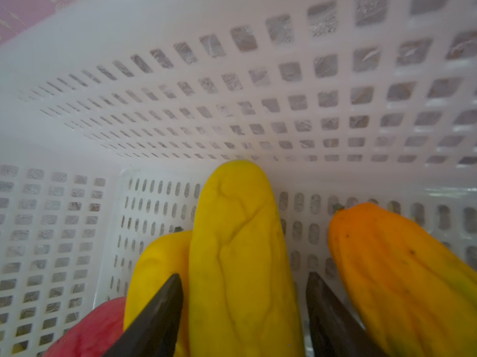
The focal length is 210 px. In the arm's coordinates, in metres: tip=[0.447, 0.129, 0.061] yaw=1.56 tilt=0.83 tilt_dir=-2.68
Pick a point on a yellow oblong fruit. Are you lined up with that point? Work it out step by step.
Yellow oblong fruit: pixel (429, 309)
Where the gripper would land if lowered straight down: (239, 284)
Error right in the image ≈ 0.067 m
Error up in the image ≈ 0.001 m
Image right, in the arm's axes = (cos(yaw), sin(yaw)) = (cos(1.56), sin(1.56)) = (0.011, 1.000)
Image up, in the arm's axes = (-sin(yaw), cos(yaw)) = (-1.000, 0.011)
Move = error right * image right + error up * image up = 0.067 * (0.011, 1.000) + 0.001 * (-1.000, 0.011) = (0.000, 0.067) m
New position = tip + move = (0.447, 0.129) + (0.000, 0.067) = (0.447, 0.196) m
Length of the move = sqrt(0.000^2 + 0.067^2) = 0.067 m
Lined up (within 0.02 m)? 0.067 >= 0.02, so no
